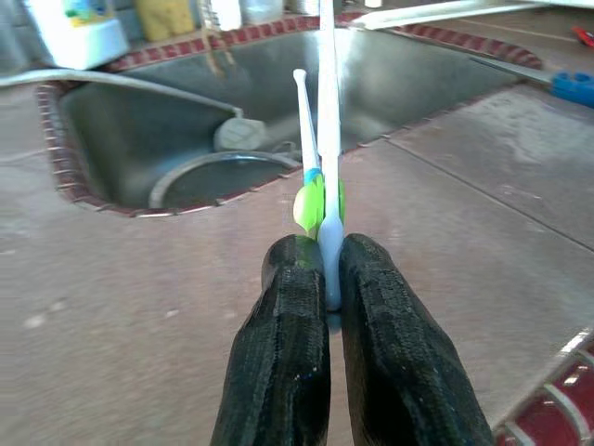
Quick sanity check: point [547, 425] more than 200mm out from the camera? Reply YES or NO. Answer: NO.
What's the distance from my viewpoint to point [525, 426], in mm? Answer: 107mm.
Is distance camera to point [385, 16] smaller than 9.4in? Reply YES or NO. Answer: NO.
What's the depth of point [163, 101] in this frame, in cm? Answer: 45.0cm.
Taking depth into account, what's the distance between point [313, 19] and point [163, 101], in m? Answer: 0.238m.
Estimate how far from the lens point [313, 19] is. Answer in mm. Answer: 517mm.
